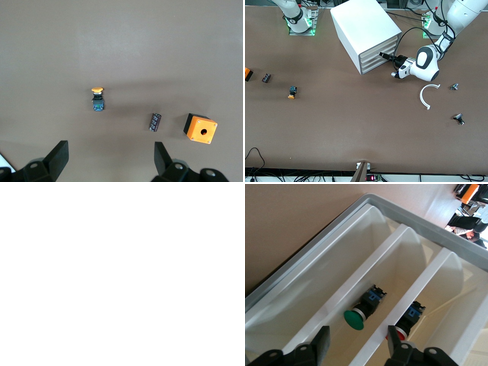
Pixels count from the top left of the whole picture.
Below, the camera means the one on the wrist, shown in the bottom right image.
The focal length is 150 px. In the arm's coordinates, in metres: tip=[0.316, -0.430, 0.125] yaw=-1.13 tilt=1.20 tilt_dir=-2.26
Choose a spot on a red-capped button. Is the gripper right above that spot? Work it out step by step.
Red-capped button: at (409, 319)
Going straight down, the gripper lands at: (304, 279)
Gap right in the image: about 0.063 m
Gap up in the image: about -0.046 m
Image right, in the arm's axes = (cos(yaw), sin(yaw)) = (cos(-1.13), sin(-1.13)) = (0.427, -0.904)
Image up, in the arm's axes = (-sin(yaw), cos(yaw)) = (0.904, 0.427)
Move = gap right * image right + gap up * image up = 0.063 * (0.427, -0.904) + (-0.046) * (0.904, 0.427) = (-0.015, -0.077) m
New position = tip + move = (0.316, -0.430) + (-0.015, -0.077) = (0.301, -0.507) m
Distance to move = sqrt((-0.015)^2 + (-0.077)^2) = 0.078 m
Lined up (within 0.02 m)? 0.078 >= 0.02, so no
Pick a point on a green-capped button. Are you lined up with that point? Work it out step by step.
Green-capped button: at (358, 315)
Going straight down, the gripper lands at: (304, 279)
Gap right in the image: about 0.019 m
Gap up in the image: about -0.054 m
Image right, in the arm's axes = (cos(yaw), sin(yaw)) = (cos(-1.13), sin(-1.13)) = (0.427, -0.904)
Image up, in the arm's axes = (-sin(yaw), cos(yaw)) = (0.904, 0.427)
Move = gap right * image right + gap up * image up = 0.019 * (0.427, -0.904) + (-0.054) * (0.904, 0.427) = (-0.041, -0.040) m
New position = tip + move = (0.316, -0.430) + (-0.041, -0.040) = (0.275, -0.470) m
Distance to move = sqrt((-0.041)^2 + (-0.040)^2) = 0.057 m
Lined up (within 0.02 m)? 0.057 >= 0.02, so no
